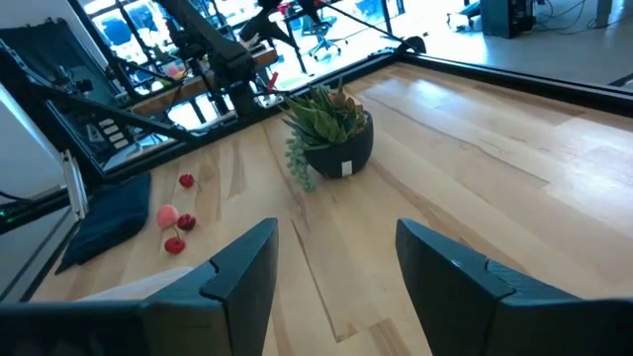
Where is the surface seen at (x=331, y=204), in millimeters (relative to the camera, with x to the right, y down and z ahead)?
(19, 29, 378)

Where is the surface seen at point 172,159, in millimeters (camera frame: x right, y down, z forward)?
(-319, -43, 712)

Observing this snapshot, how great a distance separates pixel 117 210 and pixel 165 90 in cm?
149.3

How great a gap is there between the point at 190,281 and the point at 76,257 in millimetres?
523

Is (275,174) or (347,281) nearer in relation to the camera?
(347,281)

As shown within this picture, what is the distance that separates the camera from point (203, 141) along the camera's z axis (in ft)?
2.339

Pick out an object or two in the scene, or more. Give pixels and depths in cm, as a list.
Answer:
- small potted green plant (332, 133): 36.2 cm

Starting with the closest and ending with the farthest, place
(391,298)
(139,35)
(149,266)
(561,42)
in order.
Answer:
(391,298)
(149,266)
(561,42)
(139,35)

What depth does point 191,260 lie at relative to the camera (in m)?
0.378

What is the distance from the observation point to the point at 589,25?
9.575ft

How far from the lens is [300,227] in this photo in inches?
14.19

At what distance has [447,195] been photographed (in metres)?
0.325

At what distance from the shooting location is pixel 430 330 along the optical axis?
8.4cm

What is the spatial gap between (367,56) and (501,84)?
385 millimetres

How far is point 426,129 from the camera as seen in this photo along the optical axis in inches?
17.59

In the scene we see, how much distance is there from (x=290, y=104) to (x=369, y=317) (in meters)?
0.234

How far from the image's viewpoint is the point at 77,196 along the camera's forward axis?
59.7 cm

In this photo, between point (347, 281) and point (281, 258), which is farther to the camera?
point (281, 258)
